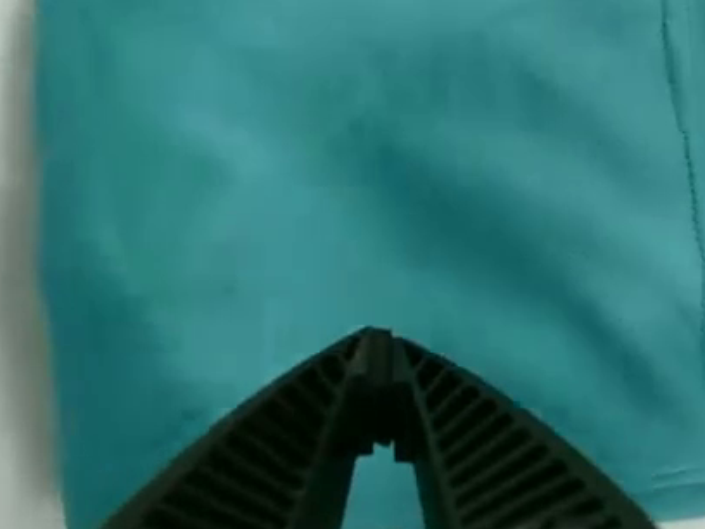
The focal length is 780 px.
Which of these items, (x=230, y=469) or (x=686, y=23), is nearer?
(x=230, y=469)

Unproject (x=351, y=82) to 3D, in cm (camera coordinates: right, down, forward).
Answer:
(0.0, -4.5, 19.4)

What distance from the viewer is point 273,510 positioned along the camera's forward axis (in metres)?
0.093

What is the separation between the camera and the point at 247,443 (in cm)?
10.4

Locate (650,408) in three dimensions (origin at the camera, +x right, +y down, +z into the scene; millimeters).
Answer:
(75, 36, 192)

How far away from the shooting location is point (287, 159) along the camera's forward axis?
0.634ft

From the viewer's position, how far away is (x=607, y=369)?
0.628 ft

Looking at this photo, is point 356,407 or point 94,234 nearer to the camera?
point 356,407

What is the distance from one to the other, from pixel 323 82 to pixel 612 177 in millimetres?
77

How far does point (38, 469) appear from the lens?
0.182 meters

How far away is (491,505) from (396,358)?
0.038 m

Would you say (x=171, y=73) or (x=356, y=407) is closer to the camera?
(x=356, y=407)

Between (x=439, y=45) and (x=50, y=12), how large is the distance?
0.300ft

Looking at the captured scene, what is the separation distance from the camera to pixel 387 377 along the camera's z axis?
119mm

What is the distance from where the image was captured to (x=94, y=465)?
7.07 inches

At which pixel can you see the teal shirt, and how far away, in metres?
[396, 121], 0.194 metres

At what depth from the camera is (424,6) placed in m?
0.194

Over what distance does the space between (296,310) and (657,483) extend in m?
0.100
